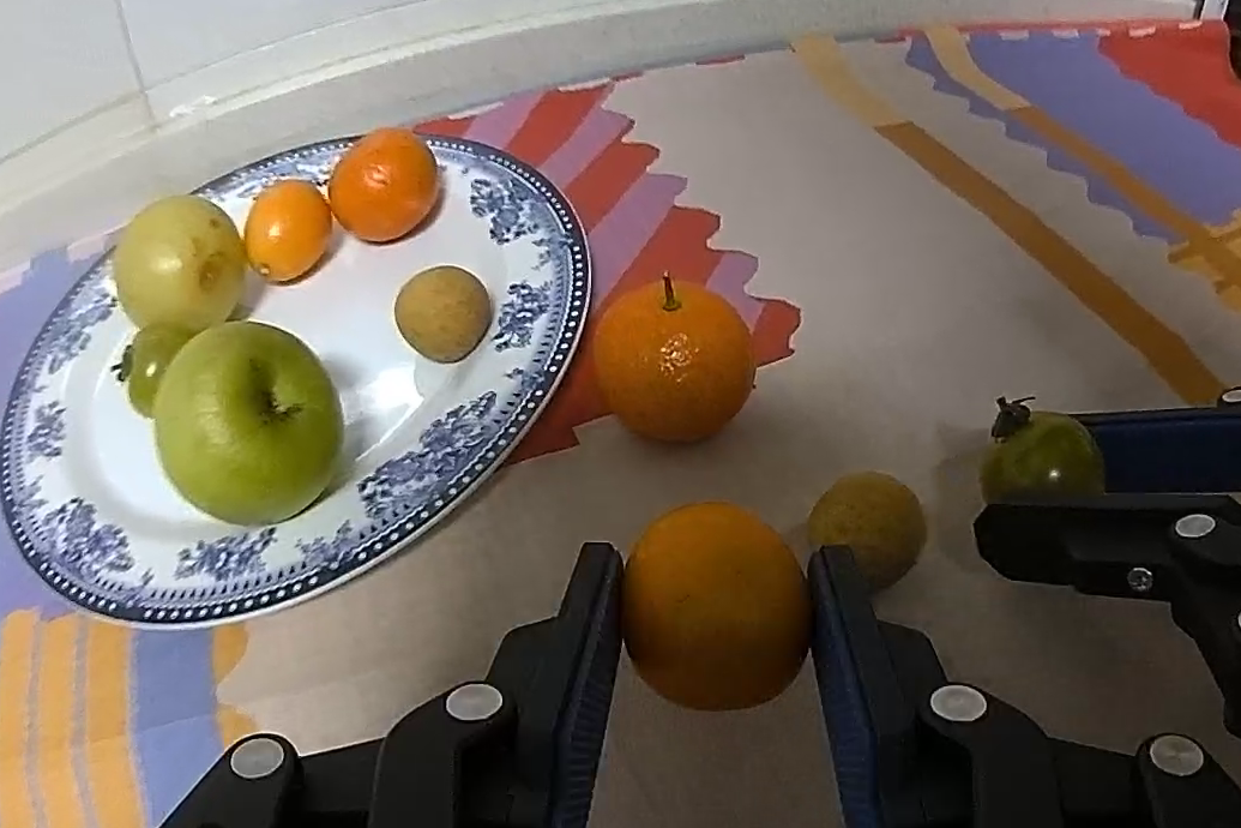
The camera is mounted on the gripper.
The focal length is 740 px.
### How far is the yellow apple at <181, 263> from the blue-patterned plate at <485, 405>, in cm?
About 11.4 centimetres

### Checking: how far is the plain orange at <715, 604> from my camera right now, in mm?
About 107 millimetres

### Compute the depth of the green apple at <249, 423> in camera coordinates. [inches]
About 5.4 inches

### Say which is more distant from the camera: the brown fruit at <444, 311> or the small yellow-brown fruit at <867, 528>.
The brown fruit

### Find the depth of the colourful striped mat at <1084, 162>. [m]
About 0.309 metres

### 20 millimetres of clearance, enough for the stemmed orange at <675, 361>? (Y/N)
N

